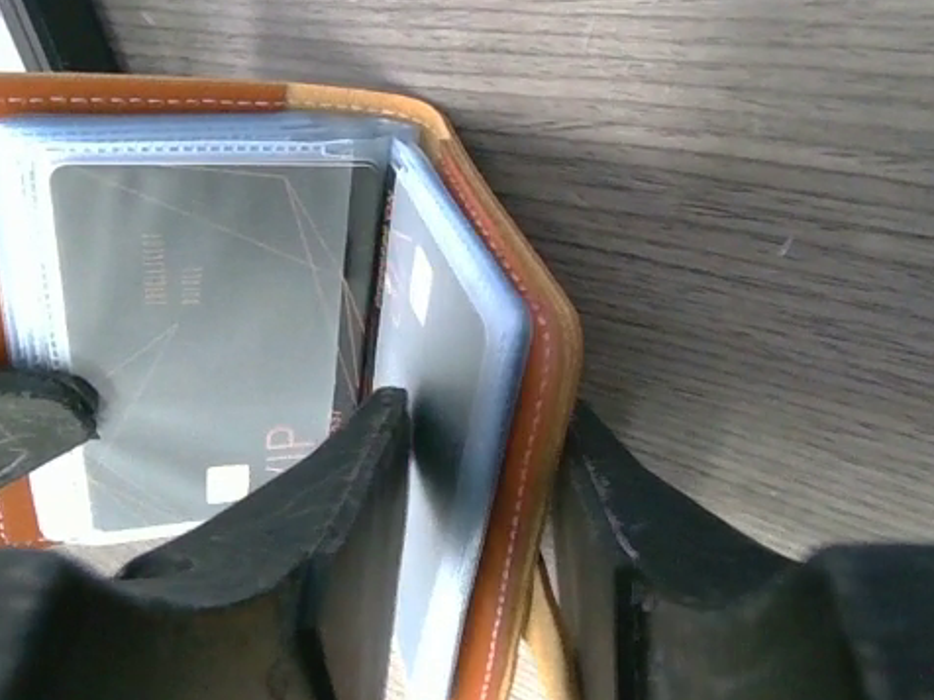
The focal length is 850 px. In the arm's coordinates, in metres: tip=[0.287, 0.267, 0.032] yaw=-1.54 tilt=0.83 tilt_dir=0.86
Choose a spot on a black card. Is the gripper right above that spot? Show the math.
Black card: pixel (216, 299)
Where the gripper would land: (538, 378)
Offset right in the image ≈ -0.042 m
Offset up in the image ≈ 0.017 m
Image right, in the arm's axes = (cos(yaw), sin(yaw)) = (cos(-1.54), sin(-1.54)) = (0.031, -1.000)
Image up, in the arm's axes = (-sin(yaw), cos(yaw)) = (1.000, 0.031)
Move = offset right * image right + offset up * image up = -0.042 * (0.031, -1.000) + 0.017 * (1.000, 0.031) = (0.016, 0.043) m
New position = tip + move = (0.287, 0.267) + (0.016, 0.043) = (0.303, 0.310) m
Distance to move = sqrt(0.016^2 + 0.043^2) = 0.046 m
Lined up (within 0.02 m)? 0.046 >= 0.02, so no
